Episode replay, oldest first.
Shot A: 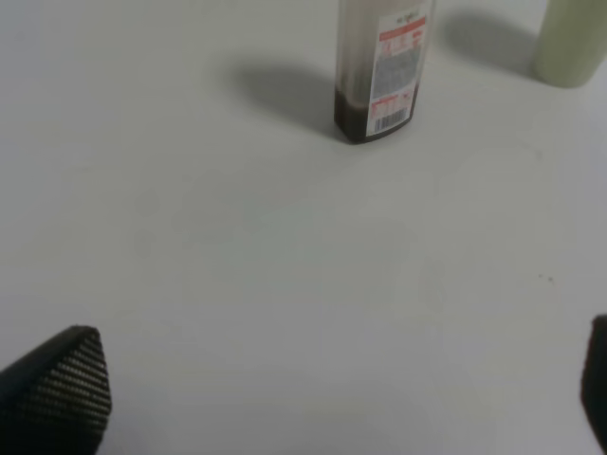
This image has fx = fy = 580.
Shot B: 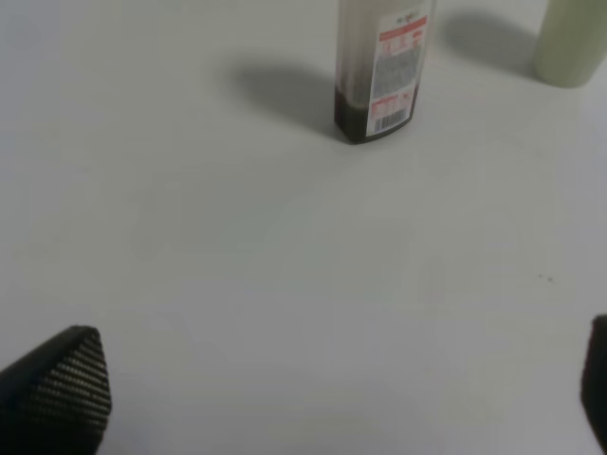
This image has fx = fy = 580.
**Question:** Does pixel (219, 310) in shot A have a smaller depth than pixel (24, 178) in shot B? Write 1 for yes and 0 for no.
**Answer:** 1

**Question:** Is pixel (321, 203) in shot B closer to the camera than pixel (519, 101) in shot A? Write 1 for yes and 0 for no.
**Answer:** 1

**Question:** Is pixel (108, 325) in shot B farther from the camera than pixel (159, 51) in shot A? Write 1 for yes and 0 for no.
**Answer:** 0

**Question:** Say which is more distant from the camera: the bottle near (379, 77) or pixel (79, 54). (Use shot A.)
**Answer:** pixel (79, 54)

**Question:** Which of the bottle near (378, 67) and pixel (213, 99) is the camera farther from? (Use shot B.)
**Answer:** pixel (213, 99)

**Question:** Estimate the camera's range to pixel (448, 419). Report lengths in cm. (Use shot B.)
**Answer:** 32.1 cm

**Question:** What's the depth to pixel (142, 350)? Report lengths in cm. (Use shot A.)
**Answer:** 34.8 cm

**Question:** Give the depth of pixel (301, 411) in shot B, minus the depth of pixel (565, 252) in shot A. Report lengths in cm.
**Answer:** -6.8 cm

